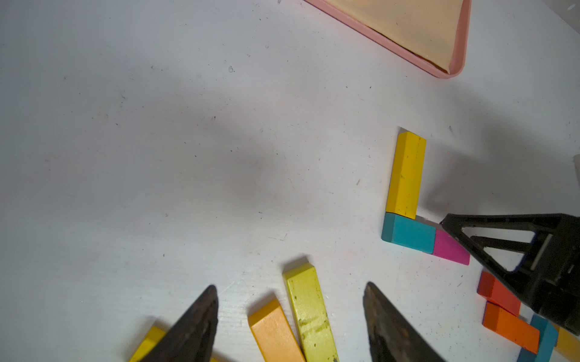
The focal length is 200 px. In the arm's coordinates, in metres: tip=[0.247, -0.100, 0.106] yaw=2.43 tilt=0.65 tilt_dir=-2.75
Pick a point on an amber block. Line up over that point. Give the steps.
Amber block: at (272, 332)
Spot straight below the gripper: (254, 248)
Error right in the image ≈ 0.014 m
Error up in the image ≈ -0.062 m
Image right, in the arm's axes = (cos(yaw), sin(yaw)) = (cos(2.43), sin(2.43)) = (-0.757, 0.653)
Image up, in the arm's axes = (-sin(yaw), cos(yaw)) = (-0.653, -0.757)
Move = error right × image right + error up × image up = 0.014 × (-0.757, 0.653) + (-0.062) × (-0.653, -0.757) = (0.030, 0.056) m
Goal = tip + move = (0.247, -0.100) + (0.030, 0.056) = (0.277, -0.044) m
Distance to move = √(0.030² + 0.056²) = 0.064 m
Already lined up (within 0.02 m)? 0.064 ≥ 0.02, so no
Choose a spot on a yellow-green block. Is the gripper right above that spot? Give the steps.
Yellow-green block: at (309, 313)
Spot straight below the gripper: (254, 248)
Error right in the image ≈ 0.046 m
Error up in the image ≈ -0.052 m
Image right, in the arm's axes = (cos(yaw), sin(yaw)) = (cos(2.43), sin(2.43)) = (-0.757, 0.653)
Image up, in the arm's axes = (-sin(yaw), cos(yaw)) = (-0.653, -0.757)
Move = error right × image right + error up × image up = 0.046 × (-0.757, 0.653) + (-0.052) × (-0.653, -0.757) = (-0.001, 0.069) m
Goal = tip + move = (0.247, -0.100) + (-0.001, 0.069) = (0.246, -0.031) m
Distance to move = √((-0.001)² + 0.069²) = 0.069 m
Lined up (within 0.02 m)? 0.069 ≥ 0.02, so no
